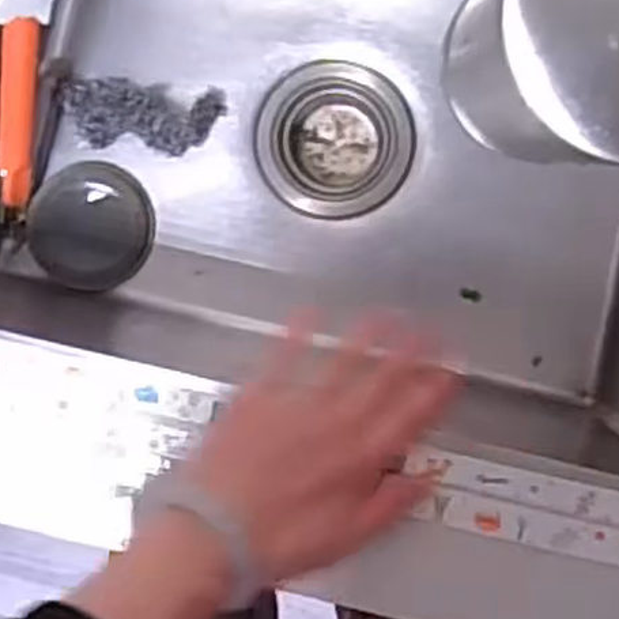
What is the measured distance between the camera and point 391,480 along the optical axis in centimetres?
50.9

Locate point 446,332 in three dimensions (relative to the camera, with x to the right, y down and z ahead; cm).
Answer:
(9.6, 1.6, 69.8)

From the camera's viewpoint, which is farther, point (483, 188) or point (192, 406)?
point (483, 188)

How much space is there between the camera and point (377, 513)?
19.92 inches

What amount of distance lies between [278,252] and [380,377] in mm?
226

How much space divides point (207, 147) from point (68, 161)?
9.7cm

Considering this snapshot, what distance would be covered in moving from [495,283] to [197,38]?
0.890ft

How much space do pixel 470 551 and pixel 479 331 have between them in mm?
211

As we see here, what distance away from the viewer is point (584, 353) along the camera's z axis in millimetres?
678

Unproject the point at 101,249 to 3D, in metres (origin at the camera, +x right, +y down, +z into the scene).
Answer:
(-0.139, -0.040, 0.669)

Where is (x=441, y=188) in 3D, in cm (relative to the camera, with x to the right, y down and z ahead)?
(9.2, -8.5, 69.3)

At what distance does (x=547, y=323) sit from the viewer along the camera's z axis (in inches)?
26.90

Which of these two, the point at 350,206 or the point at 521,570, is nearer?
the point at 521,570

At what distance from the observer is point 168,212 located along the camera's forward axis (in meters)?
0.705

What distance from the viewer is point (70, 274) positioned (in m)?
0.683

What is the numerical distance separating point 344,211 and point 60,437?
0.274 metres

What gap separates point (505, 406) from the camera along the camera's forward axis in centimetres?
68.9

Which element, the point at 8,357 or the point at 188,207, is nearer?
the point at 8,357

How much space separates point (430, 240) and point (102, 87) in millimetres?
252

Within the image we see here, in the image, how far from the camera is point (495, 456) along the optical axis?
0.509 meters

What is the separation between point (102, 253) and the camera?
2.204ft
